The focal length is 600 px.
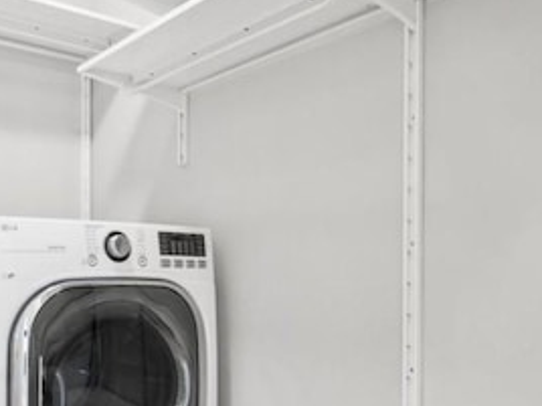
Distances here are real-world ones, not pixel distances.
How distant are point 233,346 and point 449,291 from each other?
2.46ft

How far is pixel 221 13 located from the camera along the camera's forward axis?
1.71m

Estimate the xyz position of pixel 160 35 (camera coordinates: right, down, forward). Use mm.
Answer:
(-329, -481, 1805)

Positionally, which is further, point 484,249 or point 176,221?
point 176,221

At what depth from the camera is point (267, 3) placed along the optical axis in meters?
1.69

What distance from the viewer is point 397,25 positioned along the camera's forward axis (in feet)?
5.64

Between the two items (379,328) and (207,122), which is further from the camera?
(207,122)

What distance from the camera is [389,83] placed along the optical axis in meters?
1.71

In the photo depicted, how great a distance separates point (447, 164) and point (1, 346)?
116 cm

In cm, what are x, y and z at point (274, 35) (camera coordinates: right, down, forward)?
(-1, -48, 188)

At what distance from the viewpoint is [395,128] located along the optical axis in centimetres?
169

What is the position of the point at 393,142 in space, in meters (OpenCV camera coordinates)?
(0.29, -0.14, 1.68)

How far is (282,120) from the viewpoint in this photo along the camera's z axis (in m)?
1.95

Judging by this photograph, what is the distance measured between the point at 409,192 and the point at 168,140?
101 cm

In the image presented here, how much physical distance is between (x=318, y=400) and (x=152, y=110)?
1.27 m

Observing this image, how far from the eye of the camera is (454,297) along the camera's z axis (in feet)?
4.99

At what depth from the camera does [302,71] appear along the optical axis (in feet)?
6.29

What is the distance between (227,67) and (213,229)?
20.9 inches

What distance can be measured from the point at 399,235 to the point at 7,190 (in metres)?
1.52

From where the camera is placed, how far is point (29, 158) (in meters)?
2.40

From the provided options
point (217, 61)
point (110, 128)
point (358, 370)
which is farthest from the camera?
point (110, 128)

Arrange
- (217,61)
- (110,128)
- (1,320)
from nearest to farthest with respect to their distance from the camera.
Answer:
1. (1,320)
2. (217,61)
3. (110,128)
